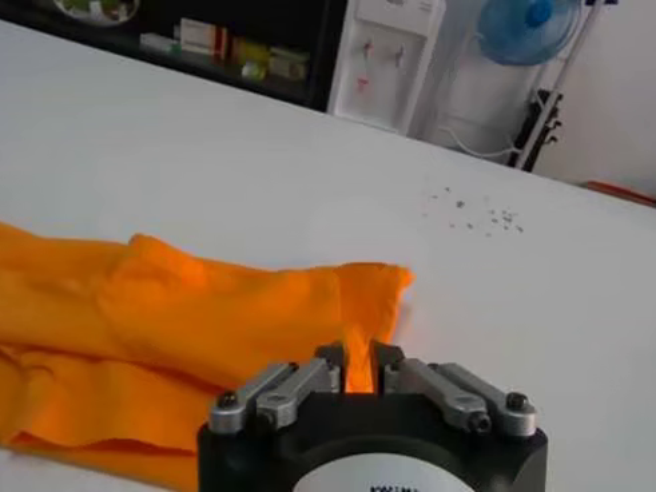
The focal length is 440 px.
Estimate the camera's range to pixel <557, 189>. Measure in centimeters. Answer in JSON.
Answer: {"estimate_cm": 60}
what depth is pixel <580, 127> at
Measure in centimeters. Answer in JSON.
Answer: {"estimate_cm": 177}
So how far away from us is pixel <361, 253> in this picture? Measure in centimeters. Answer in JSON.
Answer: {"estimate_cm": 40}
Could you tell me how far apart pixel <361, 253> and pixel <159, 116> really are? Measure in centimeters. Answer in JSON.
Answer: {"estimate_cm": 30}
